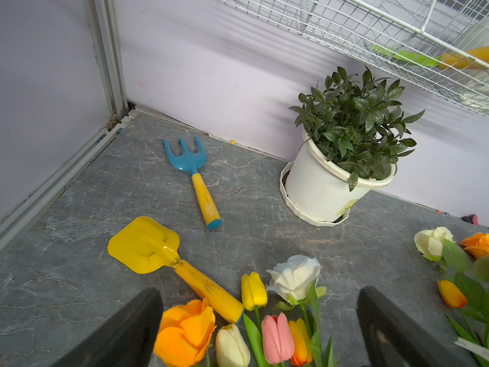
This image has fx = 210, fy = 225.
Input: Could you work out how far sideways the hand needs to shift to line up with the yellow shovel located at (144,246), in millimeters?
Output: 149 mm left.
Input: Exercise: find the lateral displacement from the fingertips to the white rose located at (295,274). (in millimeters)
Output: 51 mm right.
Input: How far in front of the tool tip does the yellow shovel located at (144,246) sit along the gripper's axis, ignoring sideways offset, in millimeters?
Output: 145 mm.
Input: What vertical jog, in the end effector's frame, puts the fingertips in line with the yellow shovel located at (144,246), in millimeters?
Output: 109 mm down.
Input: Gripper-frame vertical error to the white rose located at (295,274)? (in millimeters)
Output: 135 mm down.
